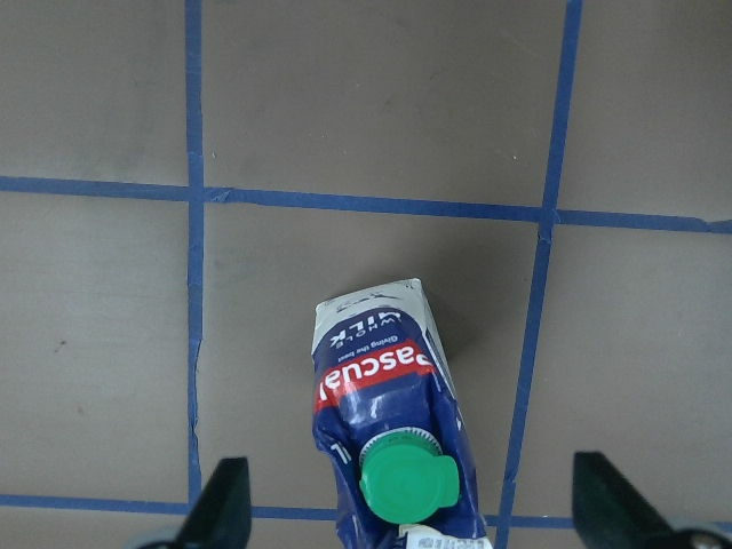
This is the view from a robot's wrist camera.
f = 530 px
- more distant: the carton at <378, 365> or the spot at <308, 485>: spot at <308, 485>
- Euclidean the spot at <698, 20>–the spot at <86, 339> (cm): 46.3
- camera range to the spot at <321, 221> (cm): 35.9
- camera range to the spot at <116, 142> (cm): 34.4
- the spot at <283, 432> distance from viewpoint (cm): 39.3
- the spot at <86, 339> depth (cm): 37.3
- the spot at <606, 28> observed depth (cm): 33.6
